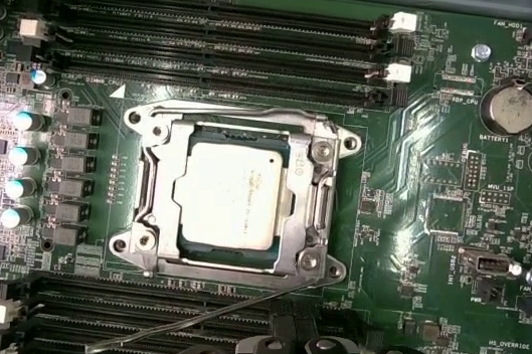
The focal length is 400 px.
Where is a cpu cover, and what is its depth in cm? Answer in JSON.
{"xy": [323, 192], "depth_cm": 16.6}
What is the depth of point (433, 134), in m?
0.173
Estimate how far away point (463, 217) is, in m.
0.173
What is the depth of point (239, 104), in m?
0.173
